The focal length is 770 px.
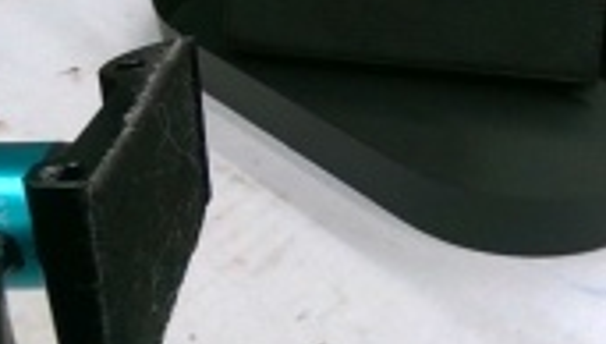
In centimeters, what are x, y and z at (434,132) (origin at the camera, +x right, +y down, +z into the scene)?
(5.9, -1.8, 34.0)

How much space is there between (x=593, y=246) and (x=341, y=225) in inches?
3.74

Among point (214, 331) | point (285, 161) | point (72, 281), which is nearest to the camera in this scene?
point (72, 281)

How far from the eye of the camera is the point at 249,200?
321 mm

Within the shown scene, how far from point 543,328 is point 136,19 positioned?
29.5 centimetres

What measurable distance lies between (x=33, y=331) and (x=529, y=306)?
0.174m

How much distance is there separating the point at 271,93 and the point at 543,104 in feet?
0.410

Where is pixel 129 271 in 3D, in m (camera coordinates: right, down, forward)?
(-0.019, 0.011, 0.089)

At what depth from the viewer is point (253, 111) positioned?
0.350 metres

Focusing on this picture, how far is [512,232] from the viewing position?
0.273 meters

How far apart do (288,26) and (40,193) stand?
0.313 m

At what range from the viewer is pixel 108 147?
0.085 m

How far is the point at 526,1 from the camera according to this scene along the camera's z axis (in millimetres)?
340

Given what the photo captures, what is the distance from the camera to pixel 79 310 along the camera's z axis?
0.082m

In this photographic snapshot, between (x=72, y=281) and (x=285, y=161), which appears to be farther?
(x=285, y=161)

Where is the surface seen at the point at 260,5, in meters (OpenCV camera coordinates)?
(-0.020, -0.084, 0.385)

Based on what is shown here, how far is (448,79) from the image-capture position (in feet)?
1.208

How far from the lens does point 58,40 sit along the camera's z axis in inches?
17.20

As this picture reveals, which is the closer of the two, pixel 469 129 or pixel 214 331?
pixel 214 331

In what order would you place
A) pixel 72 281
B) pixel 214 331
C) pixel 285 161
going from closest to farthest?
pixel 72 281 → pixel 214 331 → pixel 285 161

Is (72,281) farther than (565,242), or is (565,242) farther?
(565,242)

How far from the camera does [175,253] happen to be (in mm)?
104

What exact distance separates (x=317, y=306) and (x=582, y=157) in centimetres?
13.0
